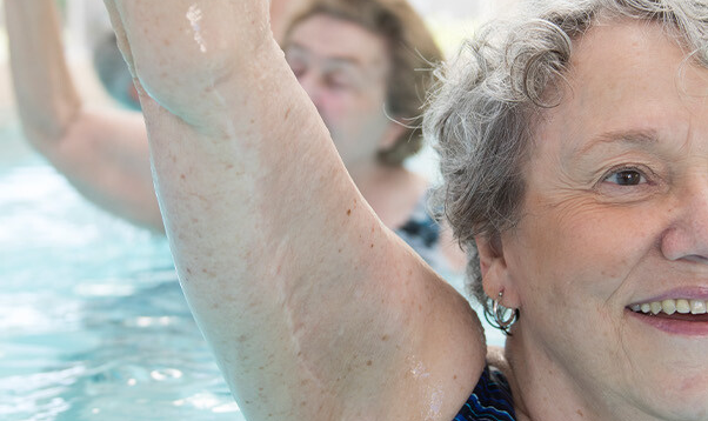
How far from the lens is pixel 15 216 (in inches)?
201

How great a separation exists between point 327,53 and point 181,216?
1.67 m

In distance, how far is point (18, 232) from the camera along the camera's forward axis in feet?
15.2

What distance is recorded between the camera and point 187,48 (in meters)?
1.02

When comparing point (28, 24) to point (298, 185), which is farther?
point (28, 24)

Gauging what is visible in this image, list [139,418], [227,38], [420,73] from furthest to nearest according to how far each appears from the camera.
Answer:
[420,73] → [139,418] → [227,38]

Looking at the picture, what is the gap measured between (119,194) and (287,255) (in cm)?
175

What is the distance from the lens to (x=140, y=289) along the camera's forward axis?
10.4ft

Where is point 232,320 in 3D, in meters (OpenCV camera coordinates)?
(-0.12, 0.10, 1.18)

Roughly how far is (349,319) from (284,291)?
0.31 feet

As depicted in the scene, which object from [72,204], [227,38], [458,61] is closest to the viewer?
[227,38]

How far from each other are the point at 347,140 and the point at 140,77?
178 centimetres

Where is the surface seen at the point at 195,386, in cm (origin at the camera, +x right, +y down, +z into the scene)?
(-30, 33, 235)

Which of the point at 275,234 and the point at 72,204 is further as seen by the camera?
the point at 72,204

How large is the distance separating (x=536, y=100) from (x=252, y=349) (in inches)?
15.3

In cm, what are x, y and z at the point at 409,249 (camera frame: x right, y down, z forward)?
(6, 4, 135)

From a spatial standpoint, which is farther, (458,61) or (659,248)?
(458,61)

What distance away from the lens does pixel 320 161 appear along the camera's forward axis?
1.16 m

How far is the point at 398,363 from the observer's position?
1297 mm

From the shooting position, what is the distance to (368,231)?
1239 mm

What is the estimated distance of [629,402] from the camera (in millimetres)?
1252

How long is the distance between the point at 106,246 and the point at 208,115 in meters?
3.14

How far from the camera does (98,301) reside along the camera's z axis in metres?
3.11
